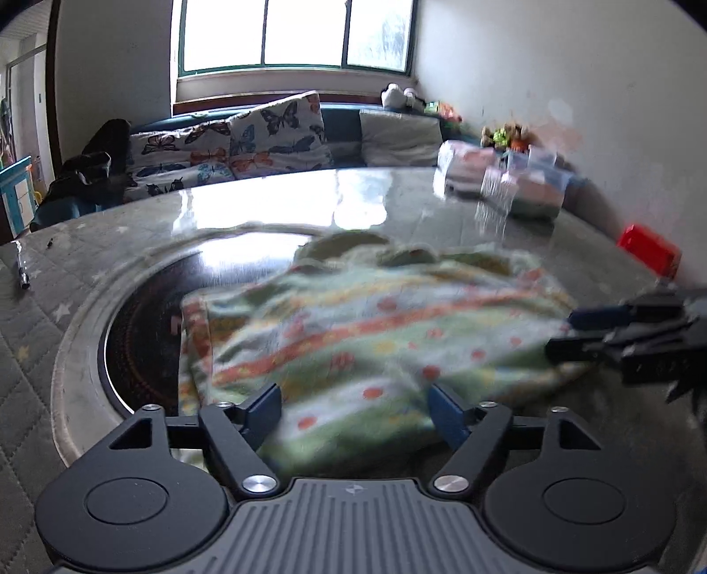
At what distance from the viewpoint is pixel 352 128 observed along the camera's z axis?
186.5cm

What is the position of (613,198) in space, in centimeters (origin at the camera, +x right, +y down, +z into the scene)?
(142.4, -62.3, 131.9)

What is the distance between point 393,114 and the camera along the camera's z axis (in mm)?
1875

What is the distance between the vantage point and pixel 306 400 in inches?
6.22

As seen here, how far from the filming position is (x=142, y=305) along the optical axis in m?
0.23

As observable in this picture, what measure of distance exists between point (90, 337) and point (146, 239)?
0.16 metres

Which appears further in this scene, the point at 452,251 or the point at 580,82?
the point at 580,82

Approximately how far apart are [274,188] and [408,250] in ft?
0.93

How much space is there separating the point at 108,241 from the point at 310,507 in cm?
42.0

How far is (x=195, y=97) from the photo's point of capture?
1.86 m

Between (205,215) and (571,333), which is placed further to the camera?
(205,215)

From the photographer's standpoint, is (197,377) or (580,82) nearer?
(197,377)

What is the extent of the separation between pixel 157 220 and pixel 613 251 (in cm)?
69.7

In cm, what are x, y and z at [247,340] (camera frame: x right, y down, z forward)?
(-6.6, 1.8, 19.0)

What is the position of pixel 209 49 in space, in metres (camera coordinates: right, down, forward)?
(-1.166, -2.068, 1.776)

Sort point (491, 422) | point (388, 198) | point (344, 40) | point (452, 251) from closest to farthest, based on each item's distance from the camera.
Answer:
point (491, 422)
point (452, 251)
point (388, 198)
point (344, 40)

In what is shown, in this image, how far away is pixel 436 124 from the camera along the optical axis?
78.51 inches

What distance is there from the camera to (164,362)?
0.629 ft

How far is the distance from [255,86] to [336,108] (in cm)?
85.7

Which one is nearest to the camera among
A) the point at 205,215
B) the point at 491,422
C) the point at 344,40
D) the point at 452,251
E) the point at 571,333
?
the point at 491,422

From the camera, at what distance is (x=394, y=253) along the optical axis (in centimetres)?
28.0

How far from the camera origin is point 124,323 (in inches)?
8.45

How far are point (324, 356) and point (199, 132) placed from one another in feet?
5.87
